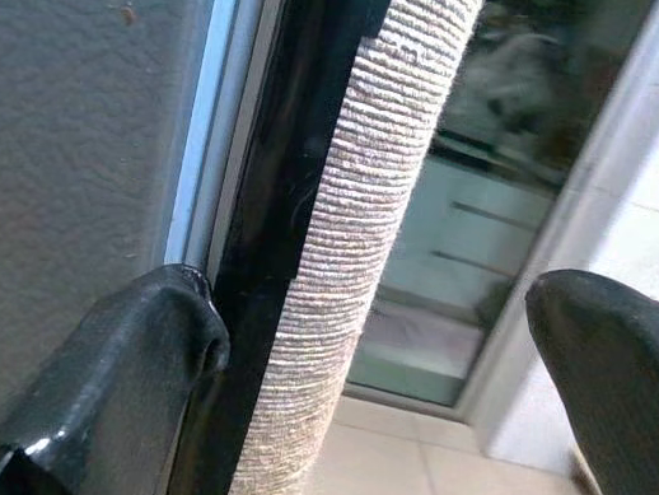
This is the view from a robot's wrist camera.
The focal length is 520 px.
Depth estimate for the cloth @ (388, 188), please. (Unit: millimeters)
94
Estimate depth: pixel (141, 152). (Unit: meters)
0.093
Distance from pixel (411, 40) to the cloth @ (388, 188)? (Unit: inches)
1.0
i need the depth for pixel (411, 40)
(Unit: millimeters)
84
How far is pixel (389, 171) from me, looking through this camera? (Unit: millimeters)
93
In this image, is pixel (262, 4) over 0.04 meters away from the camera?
Yes.
